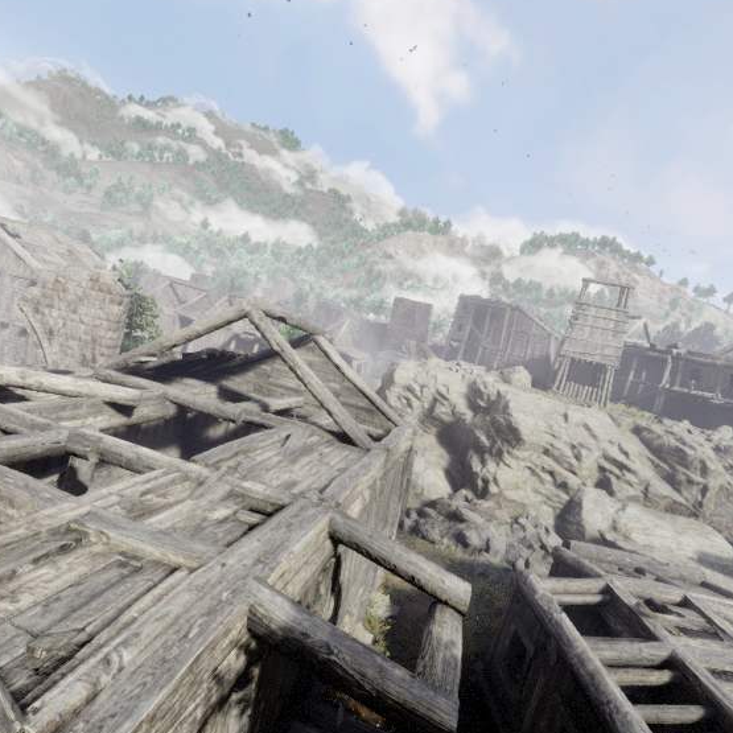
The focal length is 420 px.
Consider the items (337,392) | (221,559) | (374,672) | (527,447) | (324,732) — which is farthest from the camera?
(527,447)

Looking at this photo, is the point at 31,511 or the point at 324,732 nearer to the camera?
the point at 31,511

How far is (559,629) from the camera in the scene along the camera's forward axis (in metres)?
8.22

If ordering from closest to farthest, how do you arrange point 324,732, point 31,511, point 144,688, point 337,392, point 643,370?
point 144,688
point 31,511
point 324,732
point 337,392
point 643,370

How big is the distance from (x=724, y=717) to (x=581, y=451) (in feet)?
48.8

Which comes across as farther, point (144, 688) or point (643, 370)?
point (643, 370)

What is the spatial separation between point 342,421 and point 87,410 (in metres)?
5.92

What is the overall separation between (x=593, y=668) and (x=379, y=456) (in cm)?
583

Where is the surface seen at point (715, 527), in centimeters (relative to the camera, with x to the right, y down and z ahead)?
(1766, 816, 2062)

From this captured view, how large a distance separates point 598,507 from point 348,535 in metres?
17.2

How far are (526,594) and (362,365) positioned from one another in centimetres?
3618

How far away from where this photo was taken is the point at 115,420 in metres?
10.8

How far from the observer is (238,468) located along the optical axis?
7424 mm

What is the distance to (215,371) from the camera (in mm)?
17485

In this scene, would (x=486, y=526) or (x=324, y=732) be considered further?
(x=486, y=526)

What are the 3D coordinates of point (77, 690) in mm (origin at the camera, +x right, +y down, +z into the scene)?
(-2005, 2257, 3068)

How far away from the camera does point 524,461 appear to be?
20710 mm

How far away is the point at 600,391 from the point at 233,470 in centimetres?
2717

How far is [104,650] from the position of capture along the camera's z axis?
3.43m

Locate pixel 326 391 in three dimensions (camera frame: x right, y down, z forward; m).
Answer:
(-1.06, 0.70, 11.67)

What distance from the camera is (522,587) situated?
9.90 metres

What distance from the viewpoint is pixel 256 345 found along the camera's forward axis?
3982cm

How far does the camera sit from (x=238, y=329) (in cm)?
3989
